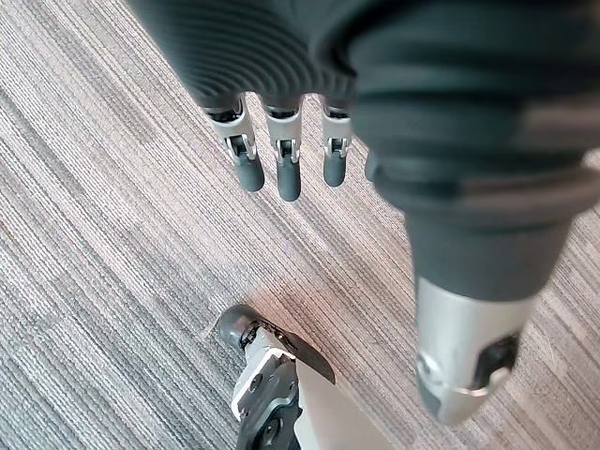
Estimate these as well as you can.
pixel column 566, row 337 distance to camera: 508 millimeters
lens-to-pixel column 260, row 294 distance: 433 millimeters
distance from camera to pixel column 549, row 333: 501 millimeters
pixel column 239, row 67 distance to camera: 72 millimeters
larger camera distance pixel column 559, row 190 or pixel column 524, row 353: Pixel column 524, row 353
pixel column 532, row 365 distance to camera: 480 millimeters
